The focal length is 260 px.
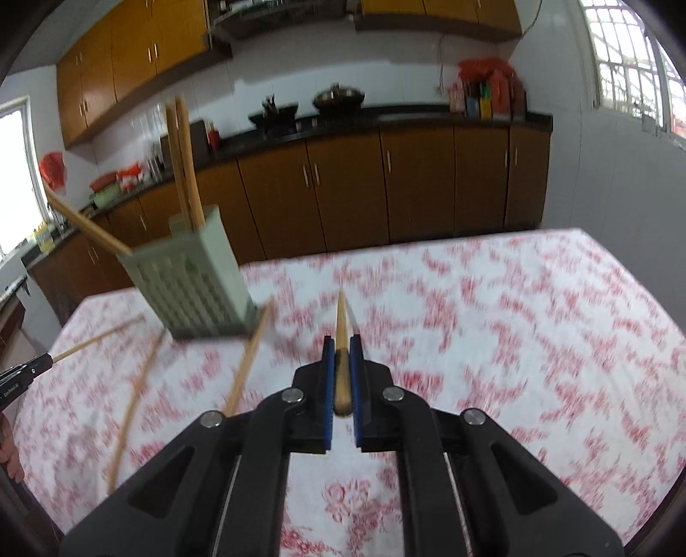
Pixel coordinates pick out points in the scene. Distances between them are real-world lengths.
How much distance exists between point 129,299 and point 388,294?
49.4 centimetres

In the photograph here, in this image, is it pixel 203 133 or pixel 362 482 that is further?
pixel 203 133

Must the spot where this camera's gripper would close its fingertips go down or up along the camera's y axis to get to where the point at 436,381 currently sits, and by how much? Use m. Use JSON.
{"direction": "down", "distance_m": 0.056}

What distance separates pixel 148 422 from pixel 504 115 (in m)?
2.045

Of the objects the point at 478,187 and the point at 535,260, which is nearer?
the point at 535,260

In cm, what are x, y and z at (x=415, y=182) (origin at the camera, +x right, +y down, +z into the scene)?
(40.3, -53.1, 133.4)

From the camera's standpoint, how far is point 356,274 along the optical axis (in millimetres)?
370

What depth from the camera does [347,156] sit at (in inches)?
49.12

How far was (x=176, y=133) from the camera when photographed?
5.40 inches

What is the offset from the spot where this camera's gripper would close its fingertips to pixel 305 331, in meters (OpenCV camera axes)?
(-0.043, 0.022, 0.166)

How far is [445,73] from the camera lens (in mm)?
1361

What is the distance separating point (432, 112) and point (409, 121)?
0.643 m

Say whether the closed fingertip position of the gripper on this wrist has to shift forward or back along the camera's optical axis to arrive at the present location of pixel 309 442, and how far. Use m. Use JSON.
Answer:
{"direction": "back", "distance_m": 0.069}

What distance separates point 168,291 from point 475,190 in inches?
62.01

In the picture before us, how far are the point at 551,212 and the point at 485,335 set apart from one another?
5.791ft

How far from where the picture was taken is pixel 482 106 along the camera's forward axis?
1318 millimetres

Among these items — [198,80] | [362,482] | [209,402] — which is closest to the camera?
[362,482]

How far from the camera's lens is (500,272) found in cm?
32.7

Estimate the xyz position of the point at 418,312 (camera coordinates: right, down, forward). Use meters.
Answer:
(0.088, 0.038, 0.293)

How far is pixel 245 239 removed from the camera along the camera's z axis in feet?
4.884

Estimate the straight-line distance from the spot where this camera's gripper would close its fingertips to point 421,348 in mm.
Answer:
149

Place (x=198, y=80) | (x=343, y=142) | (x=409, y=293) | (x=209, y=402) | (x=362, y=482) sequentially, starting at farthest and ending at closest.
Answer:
(x=198, y=80), (x=343, y=142), (x=409, y=293), (x=209, y=402), (x=362, y=482)

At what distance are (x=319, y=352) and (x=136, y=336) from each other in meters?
0.305

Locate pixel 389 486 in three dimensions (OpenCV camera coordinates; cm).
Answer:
(3.5, 15.2, 14.7)

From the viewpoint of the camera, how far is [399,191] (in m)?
1.363

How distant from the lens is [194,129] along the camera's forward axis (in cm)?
149.1
